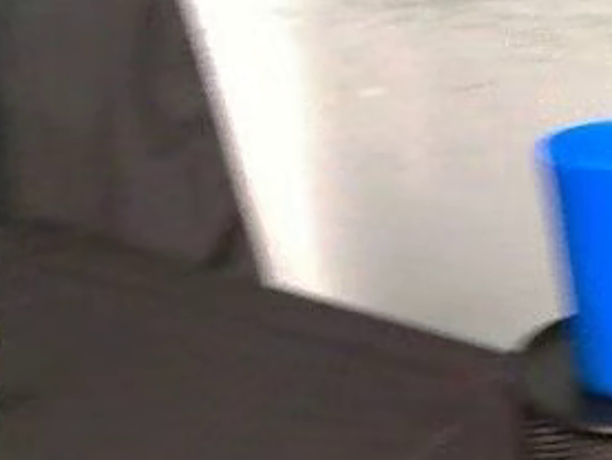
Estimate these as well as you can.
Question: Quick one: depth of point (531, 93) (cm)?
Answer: 75.6 centimeters.

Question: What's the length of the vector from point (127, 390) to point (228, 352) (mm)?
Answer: 64 millimeters.

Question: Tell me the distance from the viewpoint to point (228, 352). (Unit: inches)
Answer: 22.1 inches.

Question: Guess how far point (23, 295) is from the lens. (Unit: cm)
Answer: 70.8 centimeters.

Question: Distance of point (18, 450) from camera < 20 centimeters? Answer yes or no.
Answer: No.

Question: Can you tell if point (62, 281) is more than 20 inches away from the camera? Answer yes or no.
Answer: Yes.

